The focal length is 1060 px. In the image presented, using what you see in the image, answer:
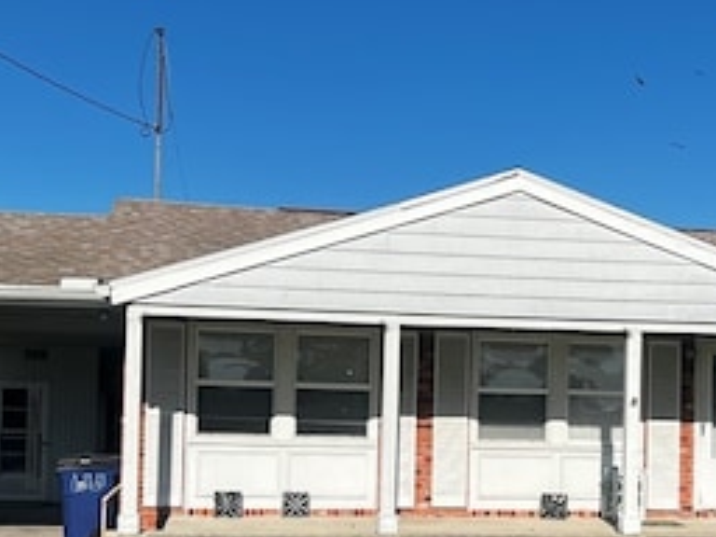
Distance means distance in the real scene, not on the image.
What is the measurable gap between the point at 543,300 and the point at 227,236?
526 centimetres

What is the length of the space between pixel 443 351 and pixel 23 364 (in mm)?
8680

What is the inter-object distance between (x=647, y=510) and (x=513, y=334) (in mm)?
2867

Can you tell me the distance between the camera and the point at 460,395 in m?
13.2

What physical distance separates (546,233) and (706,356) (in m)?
3.19

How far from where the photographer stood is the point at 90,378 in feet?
61.6

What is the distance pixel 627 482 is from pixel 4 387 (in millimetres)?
11576

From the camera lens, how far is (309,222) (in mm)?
16416

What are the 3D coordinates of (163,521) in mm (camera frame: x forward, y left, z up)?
(12561, 2257, -2983)

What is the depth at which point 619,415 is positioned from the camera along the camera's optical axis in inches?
522

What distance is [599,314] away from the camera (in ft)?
38.3

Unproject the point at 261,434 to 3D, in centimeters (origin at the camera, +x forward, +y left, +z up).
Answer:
(1307, 116, -205)

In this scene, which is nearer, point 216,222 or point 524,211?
point 524,211

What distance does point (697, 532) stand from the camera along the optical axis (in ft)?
38.5

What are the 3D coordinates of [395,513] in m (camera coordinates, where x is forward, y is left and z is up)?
(11.54, -0.42, -2.70)

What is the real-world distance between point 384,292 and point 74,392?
8924 millimetres

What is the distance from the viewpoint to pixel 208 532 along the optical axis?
11.4 metres

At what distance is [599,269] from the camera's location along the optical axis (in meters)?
11.8

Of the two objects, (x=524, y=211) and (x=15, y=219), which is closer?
(x=524, y=211)

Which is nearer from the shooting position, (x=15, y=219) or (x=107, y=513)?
(x=107, y=513)

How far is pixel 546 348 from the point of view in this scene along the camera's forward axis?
522 inches
